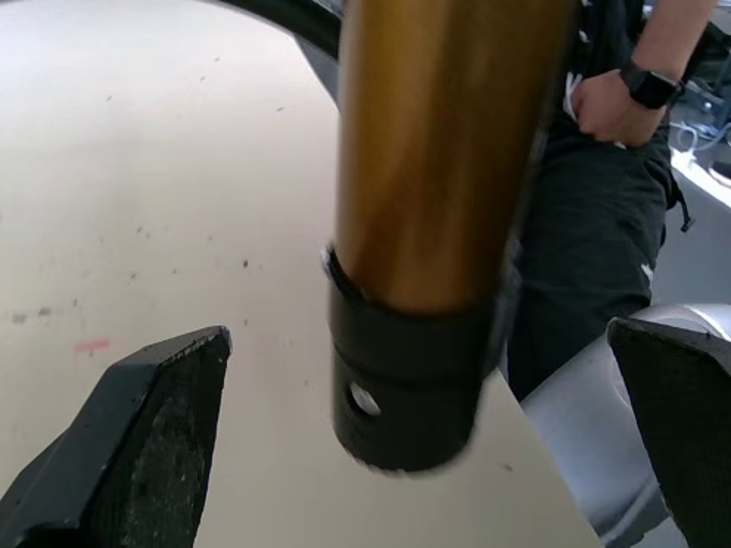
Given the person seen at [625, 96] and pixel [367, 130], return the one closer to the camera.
pixel [367, 130]
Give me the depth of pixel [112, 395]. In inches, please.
approx. 2.8in
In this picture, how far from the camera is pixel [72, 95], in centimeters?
approx. 33.8cm
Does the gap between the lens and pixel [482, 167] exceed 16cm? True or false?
false
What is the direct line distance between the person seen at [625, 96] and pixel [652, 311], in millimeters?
approx. 441mm
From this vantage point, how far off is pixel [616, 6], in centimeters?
approx. 81.2cm
